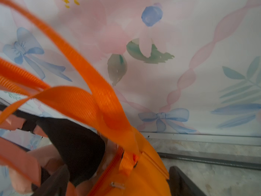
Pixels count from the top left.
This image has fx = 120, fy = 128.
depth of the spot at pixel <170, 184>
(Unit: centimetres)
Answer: Depth: 9.4 centimetres.
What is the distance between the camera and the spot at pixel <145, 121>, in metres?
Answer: Maybe 0.416 metres.
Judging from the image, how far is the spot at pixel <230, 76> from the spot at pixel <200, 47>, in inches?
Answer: About 3.2 inches, straight-line.
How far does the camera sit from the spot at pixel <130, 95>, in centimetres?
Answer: Its depth is about 34.0 centimetres.
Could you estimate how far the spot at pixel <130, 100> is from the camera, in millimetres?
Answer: Depth: 355 millimetres.
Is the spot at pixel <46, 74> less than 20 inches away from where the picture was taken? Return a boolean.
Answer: true
